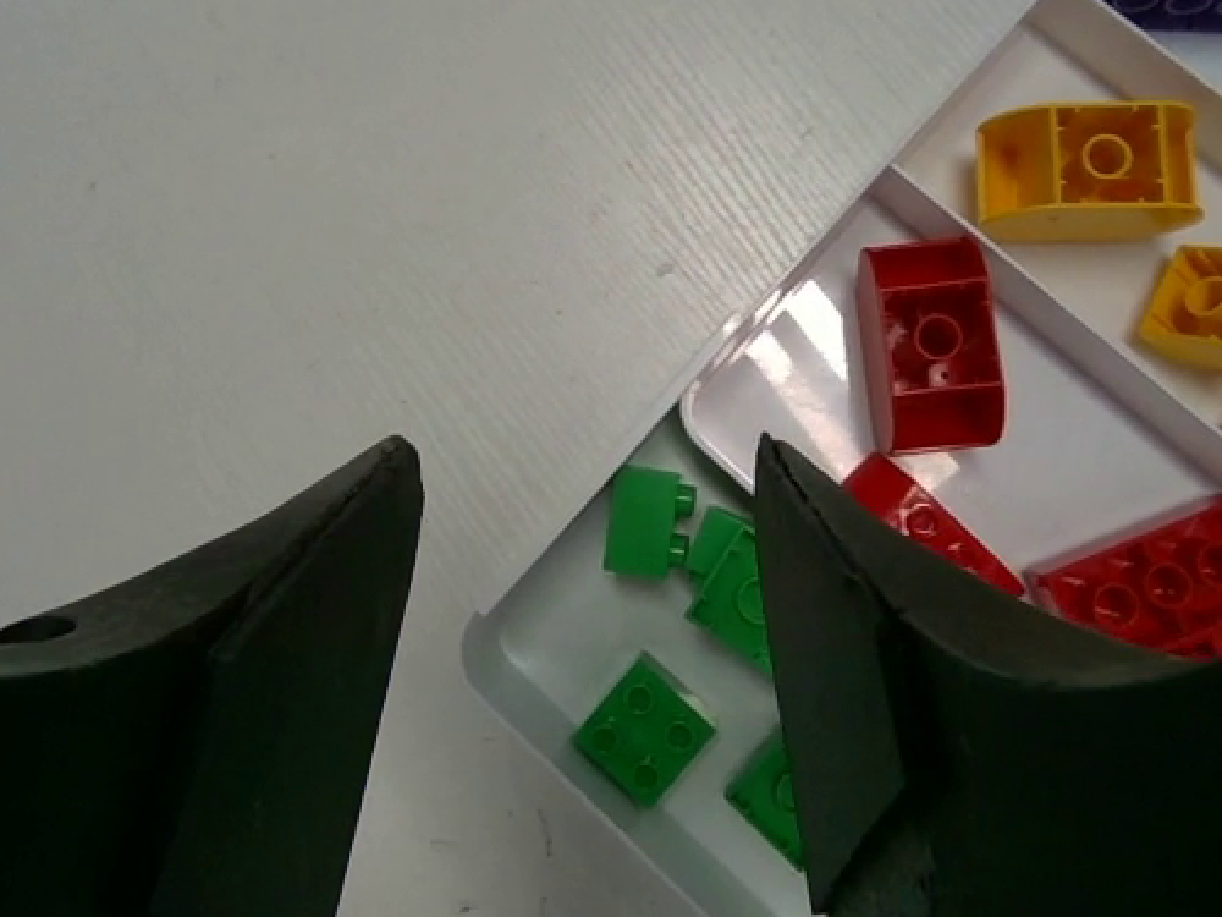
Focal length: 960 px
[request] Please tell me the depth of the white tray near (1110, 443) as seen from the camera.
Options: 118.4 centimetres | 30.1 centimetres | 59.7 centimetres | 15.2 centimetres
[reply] 30.1 centimetres
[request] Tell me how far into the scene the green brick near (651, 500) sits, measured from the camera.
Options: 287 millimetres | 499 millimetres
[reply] 287 millimetres
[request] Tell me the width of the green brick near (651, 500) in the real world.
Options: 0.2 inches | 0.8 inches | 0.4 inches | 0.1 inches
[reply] 0.8 inches
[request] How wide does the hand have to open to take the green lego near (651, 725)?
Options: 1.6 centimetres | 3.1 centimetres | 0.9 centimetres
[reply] 3.1 centimetres
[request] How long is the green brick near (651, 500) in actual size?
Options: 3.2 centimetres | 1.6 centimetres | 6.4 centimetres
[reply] 3.2 centimetres
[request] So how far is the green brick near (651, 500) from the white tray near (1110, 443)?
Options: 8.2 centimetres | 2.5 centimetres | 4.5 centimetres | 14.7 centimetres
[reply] 14.7 centimetres
